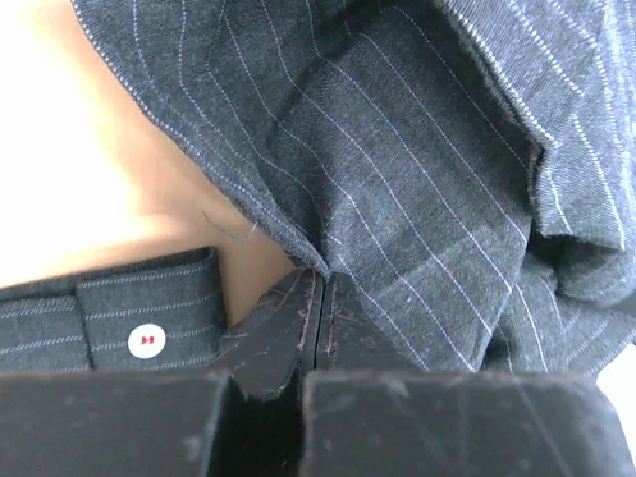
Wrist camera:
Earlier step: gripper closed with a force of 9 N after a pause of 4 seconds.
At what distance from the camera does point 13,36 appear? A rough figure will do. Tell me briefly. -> Around 13 centimetres.
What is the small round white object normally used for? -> Fastening clothing
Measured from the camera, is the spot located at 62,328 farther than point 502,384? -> Yes.
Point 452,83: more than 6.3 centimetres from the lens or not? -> Yes.
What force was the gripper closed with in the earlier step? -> 9 N
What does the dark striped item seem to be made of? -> Woven fabric
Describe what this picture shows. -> A dark gripper is pinching a charcoal pinstriped garment over a light tan surface, with a buttoned part of the cloth lying at the left.
